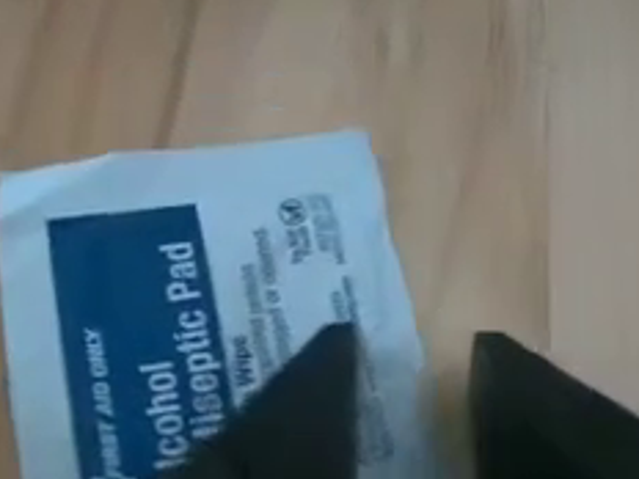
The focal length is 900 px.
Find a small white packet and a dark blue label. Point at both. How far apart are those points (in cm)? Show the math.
Small white packet: at (183, 254), depth: about 8.4 cm
Dark blue label: at (147, 375), depth: about 7.9 cm
Difference across the image: about 1.1 cm
Depth difference = 8.4 - 7.9 = 0.5 cm
Total distance = sqrt(difference across the image^2 + depth difference^2) = sqrt(1.1^2 + 0.5^2) = 1.2 cm
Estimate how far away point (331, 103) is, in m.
0.09
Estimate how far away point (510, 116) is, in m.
0.09
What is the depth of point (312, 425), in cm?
7.2
